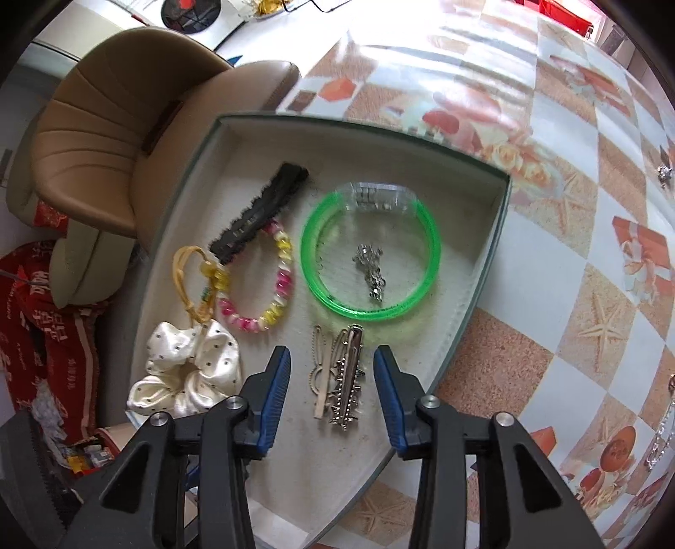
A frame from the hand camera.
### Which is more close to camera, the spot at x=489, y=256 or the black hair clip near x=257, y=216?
the spot at x=489, y=256

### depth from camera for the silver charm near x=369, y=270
around 0.144m

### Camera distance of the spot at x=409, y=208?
around 0.131m

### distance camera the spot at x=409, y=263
around 0.139m

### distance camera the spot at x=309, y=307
around 0.156m

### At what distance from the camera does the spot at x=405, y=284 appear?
around 0.139m

